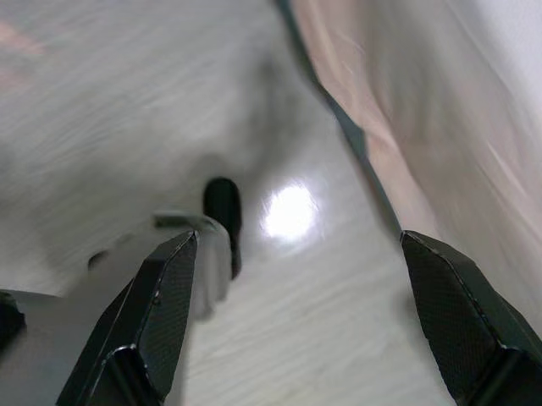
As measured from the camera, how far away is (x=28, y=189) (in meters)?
0.658

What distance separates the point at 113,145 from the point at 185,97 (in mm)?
165

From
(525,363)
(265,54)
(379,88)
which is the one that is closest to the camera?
(525,363)

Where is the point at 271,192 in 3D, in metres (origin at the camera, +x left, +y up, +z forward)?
(0.000, 0.014, 0.669)

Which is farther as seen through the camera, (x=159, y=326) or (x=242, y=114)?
(x=242, y=114)

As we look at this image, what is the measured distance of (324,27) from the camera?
1.179ft

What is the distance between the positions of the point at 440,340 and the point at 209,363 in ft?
2.338

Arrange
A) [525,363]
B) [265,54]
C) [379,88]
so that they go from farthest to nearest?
[265,54], [379,88], [525,363]

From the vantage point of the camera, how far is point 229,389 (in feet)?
2.352

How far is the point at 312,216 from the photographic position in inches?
26.60

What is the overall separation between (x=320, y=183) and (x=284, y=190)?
70 millimetres

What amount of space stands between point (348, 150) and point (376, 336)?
39.2cm

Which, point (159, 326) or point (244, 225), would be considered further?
point (244, 225)

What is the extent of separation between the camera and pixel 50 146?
648 millimetres

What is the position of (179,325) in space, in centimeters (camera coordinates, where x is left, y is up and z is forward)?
(2.4, -3.3, 8.9)

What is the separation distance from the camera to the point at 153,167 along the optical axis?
657 millimetres

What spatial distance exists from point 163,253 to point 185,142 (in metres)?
0.589

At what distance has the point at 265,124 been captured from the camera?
0.647m

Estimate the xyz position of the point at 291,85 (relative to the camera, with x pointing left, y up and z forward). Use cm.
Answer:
(-3.7, 21.1, 63.0)

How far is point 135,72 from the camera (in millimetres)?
633

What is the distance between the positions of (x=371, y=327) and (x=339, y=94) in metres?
0.516

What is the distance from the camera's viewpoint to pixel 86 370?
0.062 metres
